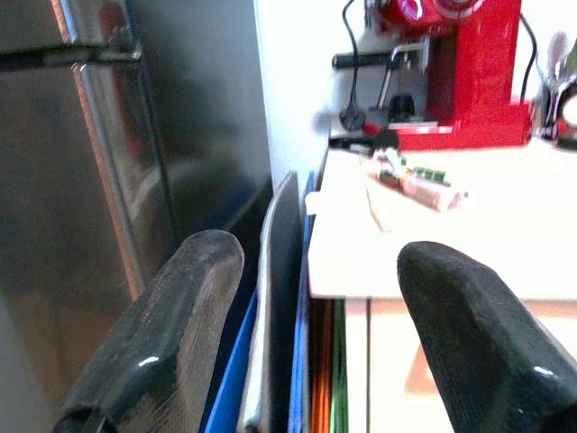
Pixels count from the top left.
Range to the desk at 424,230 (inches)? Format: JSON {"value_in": 12.5}
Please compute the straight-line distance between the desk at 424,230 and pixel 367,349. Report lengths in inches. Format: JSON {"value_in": 4.6}
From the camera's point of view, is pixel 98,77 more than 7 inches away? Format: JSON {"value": true}
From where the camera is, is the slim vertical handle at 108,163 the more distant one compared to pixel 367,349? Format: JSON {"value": false}
